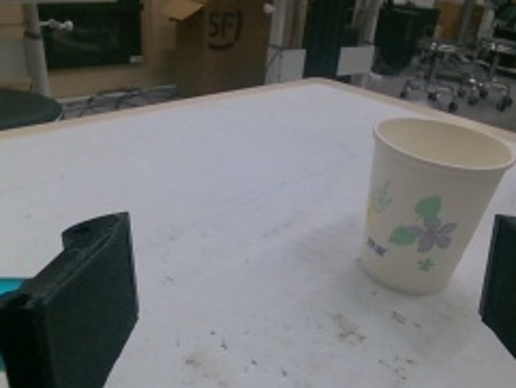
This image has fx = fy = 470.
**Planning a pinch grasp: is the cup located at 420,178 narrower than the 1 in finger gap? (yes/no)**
no

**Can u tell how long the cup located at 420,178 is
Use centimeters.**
approx. 9.5 cm

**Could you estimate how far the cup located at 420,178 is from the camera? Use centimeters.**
approx. 21.8 cm

